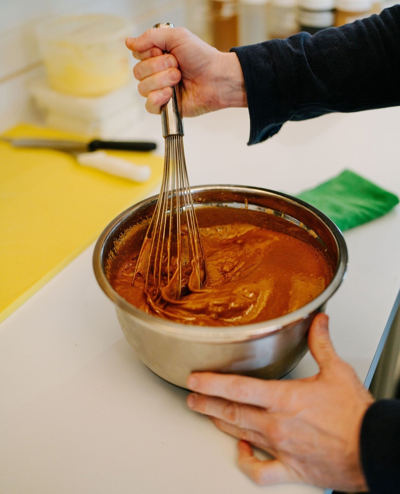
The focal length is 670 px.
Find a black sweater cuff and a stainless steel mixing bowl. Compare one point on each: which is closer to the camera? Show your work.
Black sweater cuff: at (267, 87), depth ≈ 71.9 cm
Stainless steel mixing bowl: at (225, 341), depth ≈ 53.0 cm
Comparison: 53.0 < 71.9
Answer: stainless steel mixing bowl
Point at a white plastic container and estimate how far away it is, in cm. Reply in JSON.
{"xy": [88, 110], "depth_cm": 97.7}
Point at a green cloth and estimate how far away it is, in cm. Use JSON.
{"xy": [350, 199], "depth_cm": 80.9}
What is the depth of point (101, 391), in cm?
61.5
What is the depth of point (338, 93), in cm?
72.8
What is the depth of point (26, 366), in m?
0.639
